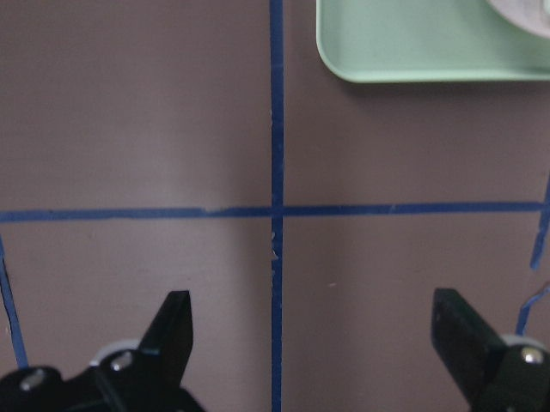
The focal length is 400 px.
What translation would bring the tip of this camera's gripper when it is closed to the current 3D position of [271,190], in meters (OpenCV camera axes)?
(-0.021, -0.051, 0.177)

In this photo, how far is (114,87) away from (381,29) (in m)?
0.205

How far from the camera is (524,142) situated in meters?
0.335

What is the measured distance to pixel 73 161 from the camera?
1.052 ft

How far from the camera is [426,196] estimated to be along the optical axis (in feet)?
1.134

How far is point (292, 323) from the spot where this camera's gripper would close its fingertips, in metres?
0.230

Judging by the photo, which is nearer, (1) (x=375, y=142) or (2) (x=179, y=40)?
(2) (x=179, y=40)

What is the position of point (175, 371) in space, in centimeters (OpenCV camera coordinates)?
(-3.3, 5.1, 12.3)

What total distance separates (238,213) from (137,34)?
0.157 meters

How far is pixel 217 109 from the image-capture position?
1.030 ft

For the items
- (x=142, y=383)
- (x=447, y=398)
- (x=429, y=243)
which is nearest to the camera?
(x=142, y=383)

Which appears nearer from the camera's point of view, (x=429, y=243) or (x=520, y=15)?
(x=520, y=15)

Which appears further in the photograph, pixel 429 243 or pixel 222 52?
pixel 429 243

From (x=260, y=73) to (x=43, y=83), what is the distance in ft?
0.537

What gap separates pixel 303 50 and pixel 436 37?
100 mm

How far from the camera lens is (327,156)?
1.083 ft

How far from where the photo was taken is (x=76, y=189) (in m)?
0.327

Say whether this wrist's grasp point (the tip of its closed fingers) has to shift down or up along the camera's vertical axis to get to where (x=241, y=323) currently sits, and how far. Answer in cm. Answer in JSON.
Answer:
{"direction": "down", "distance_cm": 7.2}

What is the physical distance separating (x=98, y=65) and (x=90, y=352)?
258 mm

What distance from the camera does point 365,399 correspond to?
410mm

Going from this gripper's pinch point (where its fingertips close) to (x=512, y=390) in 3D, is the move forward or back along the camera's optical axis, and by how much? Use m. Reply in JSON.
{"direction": "back", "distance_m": 0.076}

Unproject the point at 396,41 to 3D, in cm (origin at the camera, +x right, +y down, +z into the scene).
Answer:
(8.6, -12.3, 30.3)

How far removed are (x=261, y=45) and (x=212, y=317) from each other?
0.239 meters

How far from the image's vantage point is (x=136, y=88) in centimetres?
30.6

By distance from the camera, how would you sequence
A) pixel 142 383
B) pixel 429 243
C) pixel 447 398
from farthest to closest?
pixel 447 398, pixel 429 243, pixel 142 383

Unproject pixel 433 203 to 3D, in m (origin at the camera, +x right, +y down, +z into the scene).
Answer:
(0.131, -0.001, 0.348)

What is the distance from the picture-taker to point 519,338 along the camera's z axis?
1.294 ft
